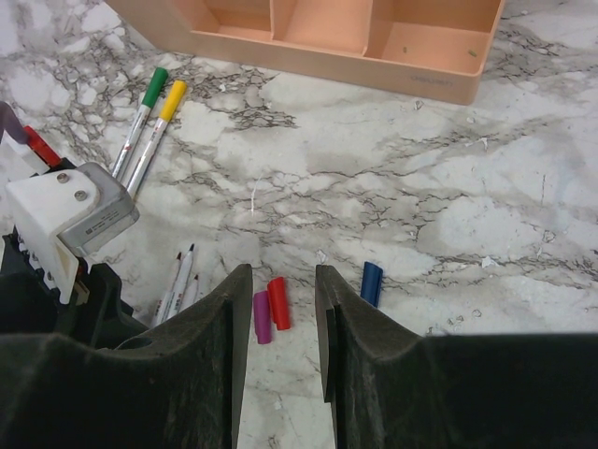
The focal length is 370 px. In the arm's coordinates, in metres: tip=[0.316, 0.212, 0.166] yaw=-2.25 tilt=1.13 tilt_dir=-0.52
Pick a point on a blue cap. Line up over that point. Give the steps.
Blue cap: pixel (371, 282)
Spot straight below the gripper: (349, 288)
Gap right in the picture ~ 0.019 m
Gap up in the picture ~ 0.004 m
Picture right, in the arm's axes = (cos(yaw), sin(yaw)) = (cos(-2.25), sin(-2.25)) = (-0.628, -0.778)
Picture up, in the arm's axes = (-sin(yaw), cos(yaw)) = (0.778, -0.628)
Move = gap right * picture right + gap up * picture up = 0.019 * (-0.628, -0.778) + 0.004 * (0.778, -0.628) = (-0.009, -0.017) m
Goal = tip + move = (0.316, 0.212) + (-0.009, -0.017) = (0.307, 0.195) m
Distance to move = sqrt((-0.009)**2 + (-0.017)**2) = 0.019 m
Lined up to begin with (within 0.02 m)? 0.019 < 0.02, so yes
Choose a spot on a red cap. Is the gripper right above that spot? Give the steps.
Red cap: pixel (278, 302)
Spot straight below the gripper: (349, 288)
Gap right in the picture ~ -0.055 m
Gap up in the picture ~ -0.010 m
Picture right, in the arm's axes = (cos(yaw), sin(yaw)) = (cos(-2.25), sin(-2.25)) = (-0.628, -0.778)
Picture up, in the arm's axes = (-sin(yaw), cos(yaw)) = (0.778, -0.628)
Move = gap right * picture right + gap up * picture up = -0.055 * (-0.628, -0.778) + (-0.010) * (0.778, -0.628) = (0.027, 0.049) m
Goal = tip + move = (0.316, 0.212) + (0.027, 0.049) = (0.343, 0.261) m
Distance to move = sqrt(0.027**2 + 0.049**2) = 0.056 m
Lined up (within 0.02 m)? 0.056 >= 0.02, so no
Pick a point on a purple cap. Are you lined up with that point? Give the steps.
Purple cap: pixel (262, 316)
Spot straight below the gripper: (349, 288)
Gap right in the picture ~ -0.070 m
Gap up in the picture ~ -0.020 m
Picture right, in the arm's axes = (cos(yaw), sin(yaw)) = (cos(-2.25), sin(-2.25)) = (-0.628, -0.778)
Picture up, in the arm's axes = (-sin(yaw), cos(yaw)) = (0.778, -0.628)
Move = gap right * picture right + gap up * picture up = -0.070 * (-0.628, -0.778) + (-0.020) * (0.778, -0.628) = (0.028, 0.067) m
Goal = tip + move = (0.316, 0.212) + (0.028, 0.067) = (0.344, 0.279) m
Distance to move = sqrt(0.028**2 + 0.067**2) = 0.073 m
Lined up (within 0.02 m)? 0.073 >= 0.02, so no
